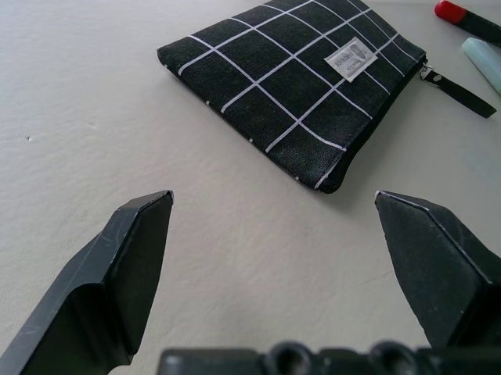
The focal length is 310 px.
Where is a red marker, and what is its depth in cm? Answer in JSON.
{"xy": [448, 11], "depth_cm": 37.0}
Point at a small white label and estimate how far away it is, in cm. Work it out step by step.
Pixel: (354, 56)
Edge pixels: (340, 47), (362, 71)
Apparent size = √((362 - 340)² + (71 - 47)²) = 33 px
True size ≈ 2.4 cm
Distance from the camera = focal length · true size / apparent size = 310 · 2.4 / 33 = 22.5 cm
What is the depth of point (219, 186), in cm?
15.7
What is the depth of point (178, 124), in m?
0.168
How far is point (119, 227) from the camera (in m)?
0.070
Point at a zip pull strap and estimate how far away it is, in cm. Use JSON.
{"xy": [458, 93], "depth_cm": 27.8}
